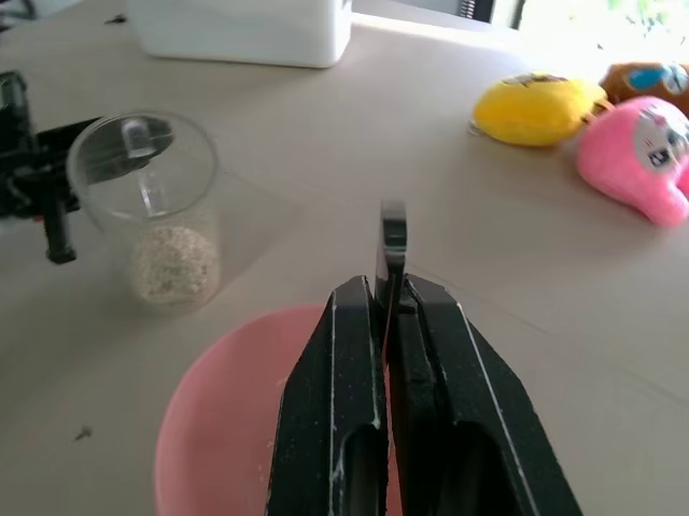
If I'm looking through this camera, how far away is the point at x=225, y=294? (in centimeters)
27.6cm
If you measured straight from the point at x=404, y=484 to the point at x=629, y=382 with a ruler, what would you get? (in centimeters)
23.9cm
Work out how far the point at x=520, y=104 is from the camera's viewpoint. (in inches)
14.8in
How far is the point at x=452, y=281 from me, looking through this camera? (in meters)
0.290m
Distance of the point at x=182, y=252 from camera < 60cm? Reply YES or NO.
YES
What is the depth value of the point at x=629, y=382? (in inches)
9.5in
